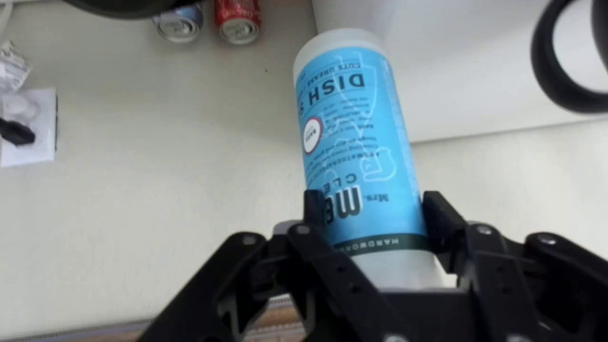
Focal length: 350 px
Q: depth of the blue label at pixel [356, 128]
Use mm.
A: 164
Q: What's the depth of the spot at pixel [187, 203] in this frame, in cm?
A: 44.0
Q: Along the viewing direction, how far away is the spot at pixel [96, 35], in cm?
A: 50.4
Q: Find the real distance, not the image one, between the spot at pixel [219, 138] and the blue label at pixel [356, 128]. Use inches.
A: 13.1
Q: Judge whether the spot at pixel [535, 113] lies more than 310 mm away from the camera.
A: yes
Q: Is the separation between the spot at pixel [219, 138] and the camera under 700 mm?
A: yes
